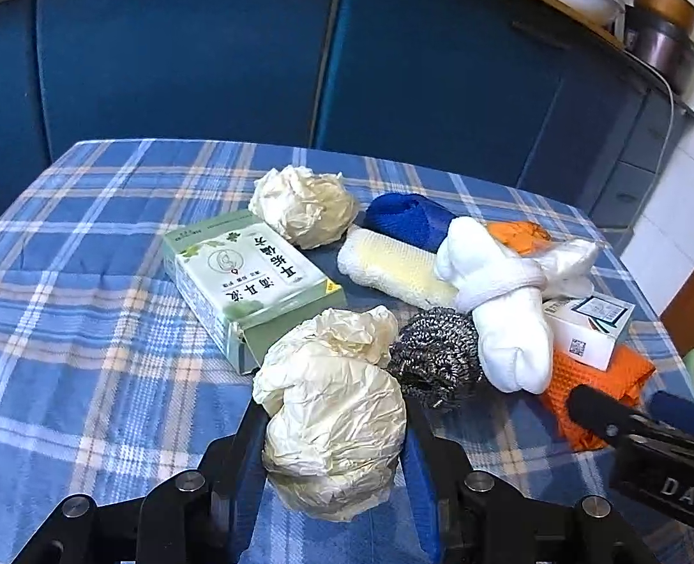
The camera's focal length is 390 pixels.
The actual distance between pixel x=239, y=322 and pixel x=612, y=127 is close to nine hundred ninety-six millimetres.
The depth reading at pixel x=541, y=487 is one hundred fifty millimetres.
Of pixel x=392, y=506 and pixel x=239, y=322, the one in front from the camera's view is pixel x=392, y=506.
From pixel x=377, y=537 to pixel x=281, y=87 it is five hundred six millimetres.
